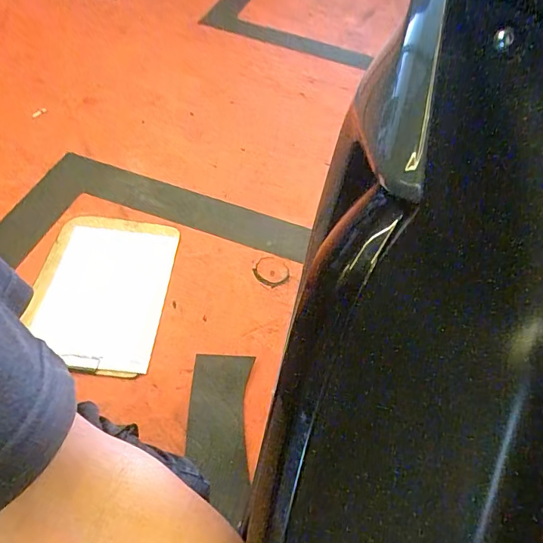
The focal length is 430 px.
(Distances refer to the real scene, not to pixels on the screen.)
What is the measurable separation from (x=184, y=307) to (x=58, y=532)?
2.155 ft

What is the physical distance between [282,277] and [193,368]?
0.856 ft

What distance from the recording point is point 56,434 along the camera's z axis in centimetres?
17.0

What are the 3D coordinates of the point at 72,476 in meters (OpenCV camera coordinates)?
(-0.078, 0.080, 0.169)

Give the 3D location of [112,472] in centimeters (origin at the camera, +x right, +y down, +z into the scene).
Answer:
(-6.5, 8.3, 17.7)

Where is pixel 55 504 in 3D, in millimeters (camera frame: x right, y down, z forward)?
(-83, 90, 165)

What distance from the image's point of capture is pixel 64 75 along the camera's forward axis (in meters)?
1.223

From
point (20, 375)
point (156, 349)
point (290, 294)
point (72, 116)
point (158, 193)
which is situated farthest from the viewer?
point (72, 116)

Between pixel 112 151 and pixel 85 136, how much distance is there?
0.090 metres

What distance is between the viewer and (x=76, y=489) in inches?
6.66

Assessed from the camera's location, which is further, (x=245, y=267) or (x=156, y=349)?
(x=245, y=267)

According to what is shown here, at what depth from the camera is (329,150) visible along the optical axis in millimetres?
1112

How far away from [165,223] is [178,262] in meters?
0.116

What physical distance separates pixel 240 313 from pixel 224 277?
9.3 cm

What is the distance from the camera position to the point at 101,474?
17.4 cm

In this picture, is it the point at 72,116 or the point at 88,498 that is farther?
the point at 72,116

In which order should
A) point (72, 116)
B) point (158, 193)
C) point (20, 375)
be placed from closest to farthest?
point (20, 375), point (158, 193), point (72, 116)

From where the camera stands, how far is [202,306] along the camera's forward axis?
2.702 feet

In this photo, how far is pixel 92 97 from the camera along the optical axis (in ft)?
3.968

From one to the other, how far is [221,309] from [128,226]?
29.3 centimetres

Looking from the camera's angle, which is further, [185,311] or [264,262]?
[264,262]

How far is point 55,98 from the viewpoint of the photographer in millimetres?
1215

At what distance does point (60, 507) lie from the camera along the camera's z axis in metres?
0.166
